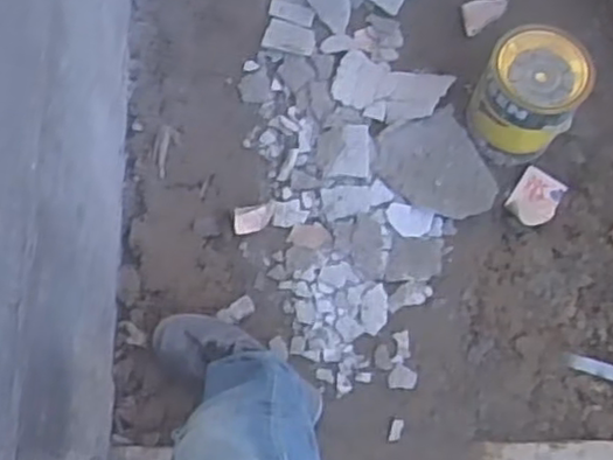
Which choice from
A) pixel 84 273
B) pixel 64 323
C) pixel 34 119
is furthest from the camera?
pixel 84 273

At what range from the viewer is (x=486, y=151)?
137.2 centimetres

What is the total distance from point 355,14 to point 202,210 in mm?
451

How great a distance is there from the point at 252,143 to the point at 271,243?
0.18m

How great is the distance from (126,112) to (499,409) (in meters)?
0.78

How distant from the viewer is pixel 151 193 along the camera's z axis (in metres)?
1.34

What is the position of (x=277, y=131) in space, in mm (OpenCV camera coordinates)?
(-51, -171, 1362)

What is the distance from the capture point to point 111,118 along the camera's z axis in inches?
49.62

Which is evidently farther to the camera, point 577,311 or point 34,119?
point 577,311

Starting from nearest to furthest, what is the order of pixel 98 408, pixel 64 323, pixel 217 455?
pixel 217 455, pixel 64 323, pixel 98 408

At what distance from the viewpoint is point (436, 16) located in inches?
56.07

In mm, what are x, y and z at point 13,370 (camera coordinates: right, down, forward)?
(-277, 132, 749)

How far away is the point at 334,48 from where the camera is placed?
140.7 cm

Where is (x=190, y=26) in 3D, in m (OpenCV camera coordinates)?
(-0.212, -0.373, 1.428)

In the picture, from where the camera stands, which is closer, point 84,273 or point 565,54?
point 84,273

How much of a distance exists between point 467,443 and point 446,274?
0.26 meters

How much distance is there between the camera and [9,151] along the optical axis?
2.423 feet

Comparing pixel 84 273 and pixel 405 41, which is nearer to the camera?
pixel 84 273

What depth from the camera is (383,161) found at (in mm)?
1340

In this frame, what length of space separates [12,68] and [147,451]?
72.2 cm

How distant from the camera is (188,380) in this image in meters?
1.24

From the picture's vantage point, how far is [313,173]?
4.398 feet

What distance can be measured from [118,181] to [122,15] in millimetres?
274
